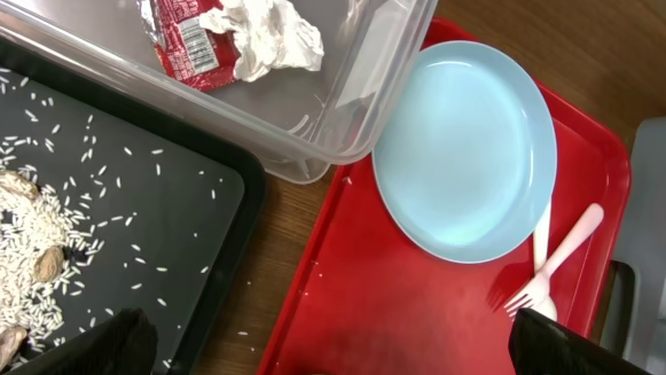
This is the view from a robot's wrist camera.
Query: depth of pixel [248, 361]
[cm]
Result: 26.6 centimetres
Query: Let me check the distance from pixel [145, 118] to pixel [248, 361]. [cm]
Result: 18.2 centimetres
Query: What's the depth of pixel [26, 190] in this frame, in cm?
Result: 22.2 centimetres
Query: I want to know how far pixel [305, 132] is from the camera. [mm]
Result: 279 millimetres
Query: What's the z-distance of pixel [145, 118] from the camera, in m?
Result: 0.236 metres
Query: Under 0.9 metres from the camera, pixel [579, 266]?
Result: yes
